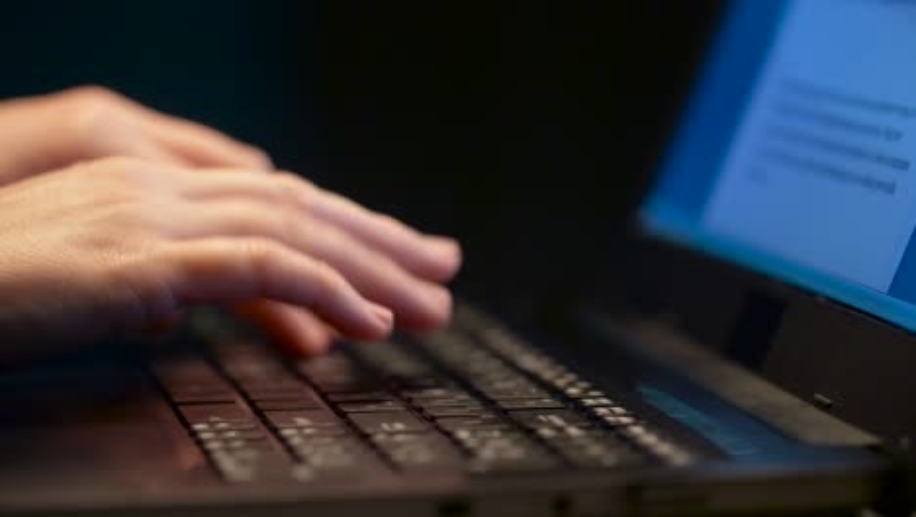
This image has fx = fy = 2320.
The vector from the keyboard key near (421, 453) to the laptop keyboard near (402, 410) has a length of 1.6 in.
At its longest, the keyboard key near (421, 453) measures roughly 0.7 in.
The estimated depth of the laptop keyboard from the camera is 19.6 in.
